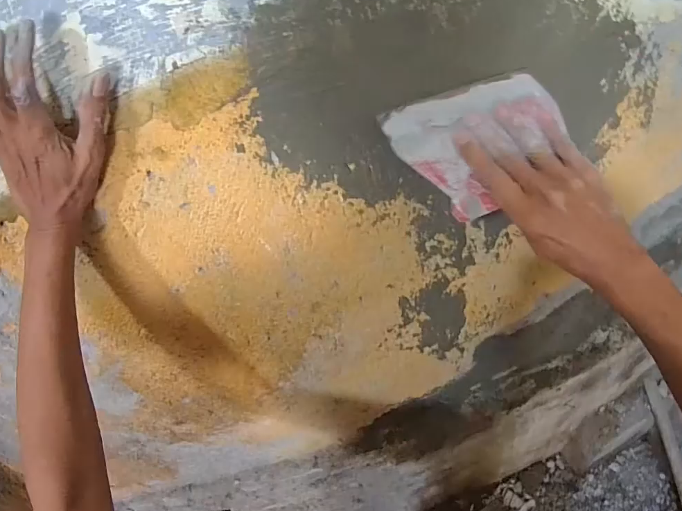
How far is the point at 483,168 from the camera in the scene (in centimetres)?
33.2

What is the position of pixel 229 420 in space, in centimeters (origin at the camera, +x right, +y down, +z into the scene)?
(-19.4, 27.3, 66.7)

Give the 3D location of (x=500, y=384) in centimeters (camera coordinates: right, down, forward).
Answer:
(34.5, 27.8, 85.5)

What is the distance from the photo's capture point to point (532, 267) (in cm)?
60.8

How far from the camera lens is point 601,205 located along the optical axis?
0.294 meters

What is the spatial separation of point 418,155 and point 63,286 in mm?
328

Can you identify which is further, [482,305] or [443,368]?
[443,368]

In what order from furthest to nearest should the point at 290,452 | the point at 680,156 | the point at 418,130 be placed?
the point at 290,452 → the point at 680,156 → the point at 418,130

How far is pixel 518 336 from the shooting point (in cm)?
75.1

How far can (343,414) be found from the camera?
2.495 feet

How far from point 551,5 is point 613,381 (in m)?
1.042

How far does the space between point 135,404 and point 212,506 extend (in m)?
0.417

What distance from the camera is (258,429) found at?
2.330ft

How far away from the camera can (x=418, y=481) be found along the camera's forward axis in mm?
989

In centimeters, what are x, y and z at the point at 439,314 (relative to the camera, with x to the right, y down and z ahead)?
(14.7, 8.7, 62.4)

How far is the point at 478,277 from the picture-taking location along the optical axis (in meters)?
0.589

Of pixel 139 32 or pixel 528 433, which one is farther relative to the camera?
pixel 528 433

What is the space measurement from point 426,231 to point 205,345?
320mm

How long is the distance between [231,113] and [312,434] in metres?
0.640

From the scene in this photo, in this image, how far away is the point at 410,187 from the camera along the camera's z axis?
0.463m

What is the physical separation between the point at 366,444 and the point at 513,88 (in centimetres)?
72.6

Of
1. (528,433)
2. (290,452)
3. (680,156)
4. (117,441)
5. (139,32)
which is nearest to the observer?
(139,32)

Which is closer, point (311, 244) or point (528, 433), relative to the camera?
point (311, 244)
